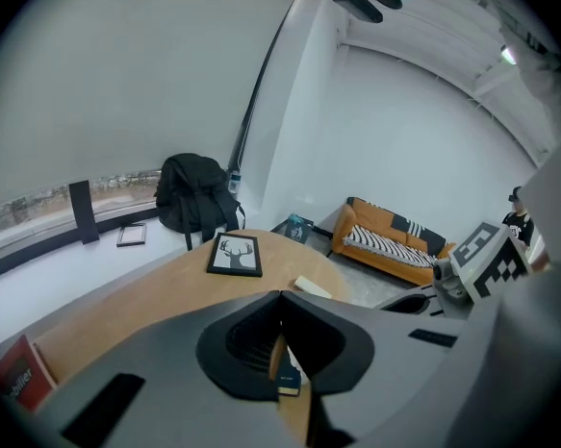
Give a pixel on a black backpack, and its distance along the optical axis in centimeters. -> 196,199, 55 cm
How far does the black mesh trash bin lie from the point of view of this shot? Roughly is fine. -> I don't see the black mesh trash bin anywhere in the frame.
Compute the depth of the spot at pixel 385,299 in camera coordinates. Roughly is fine. -> About 104 cm.
From the camera, how far is the orange sofa? Roughly is fine. -> About 141 cm.
